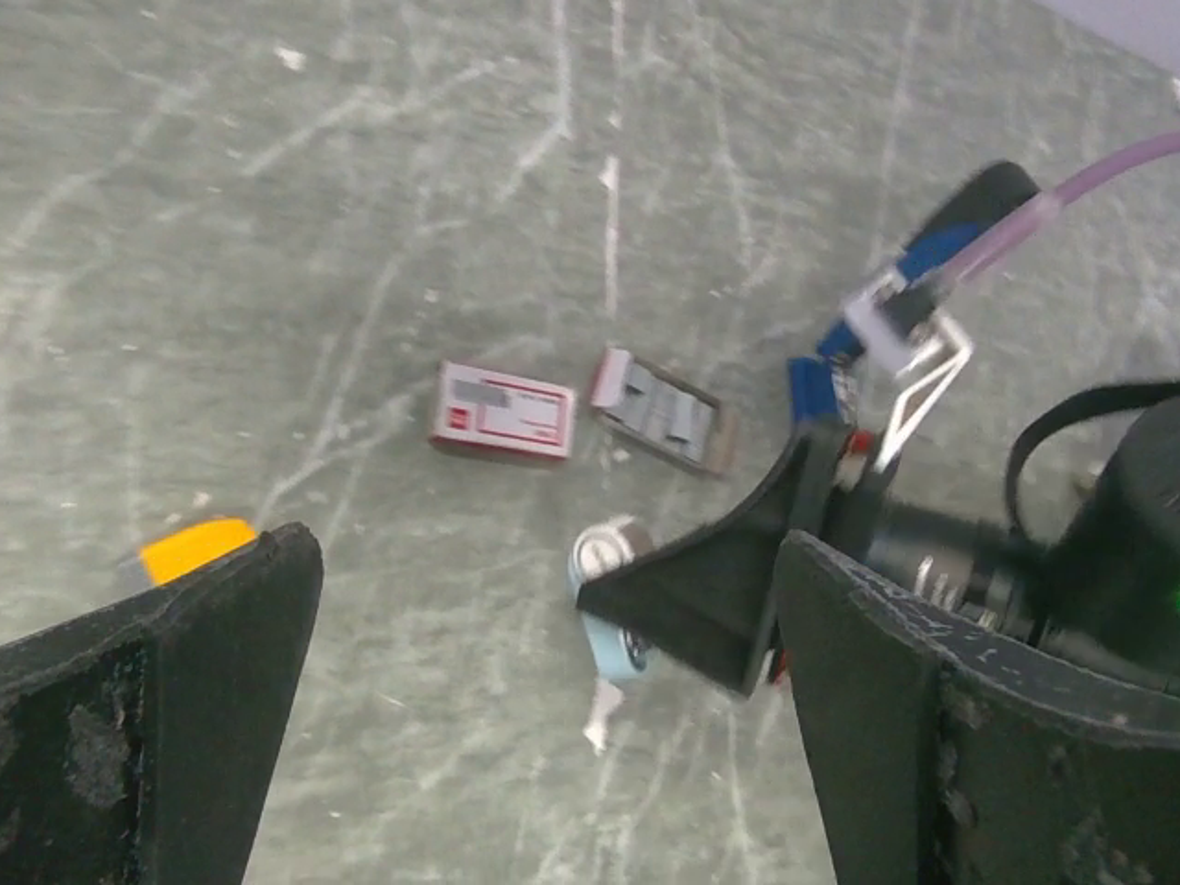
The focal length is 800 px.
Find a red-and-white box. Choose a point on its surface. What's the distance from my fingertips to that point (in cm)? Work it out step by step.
Where the fingertips would meet: at (544, 541), depth ~ 14.9 cm
Red-and-white box: at (506, 413), depth ~ 38.9 cm
Forward = object depth - fingertip depth = 38.9 - 14.9 = 24.0 cm
Right of the fingertips ~ -2.8 cm
Down from the fingertips ~ -3.4 cm
Distance = sqrt(forward**2 + right**2 + down**2) = sqrt(24.0**2 + (-2.8)**2 + (-3.4)**2) = 24.4 cm
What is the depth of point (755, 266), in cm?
49.3
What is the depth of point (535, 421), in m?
0.394
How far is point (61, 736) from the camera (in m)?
0.075
